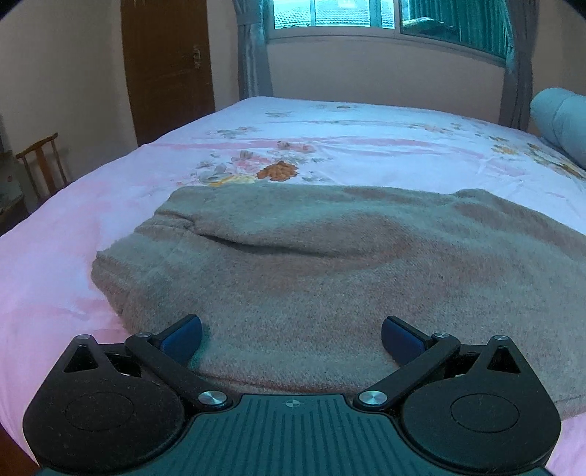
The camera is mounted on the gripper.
Kindly provide the distance between point (335, 24) and the grey-brown pants at (330, 264).
(A) 841 millimetres
(B) 1818 millimetres
(C) 389 millimetres
-> B
Kindly provide the distance between point (408, 73) and point (294, 230).
(A) 1665 millimetres
(B) 797 millimetres
-> A
Kindly provide the distance between point (106, 101) and point (361, 155).
(A) 3415 millimetres
(B) 2285 millimetres
(C) 1528 millimetres
(D) 5104 millimetres
-> B
Kindly provide the distance between point (221, 99) and point (309, 178).
(A) 1666 millimetres
(B) 759 millimetres
(C) 346 millimetres
-> A
What's the camera's distance to the grey-brown pants at (330, 264)?
(A) 326 millimetres
(B) 180 millimetres
(C) 99 millimetres
-> B
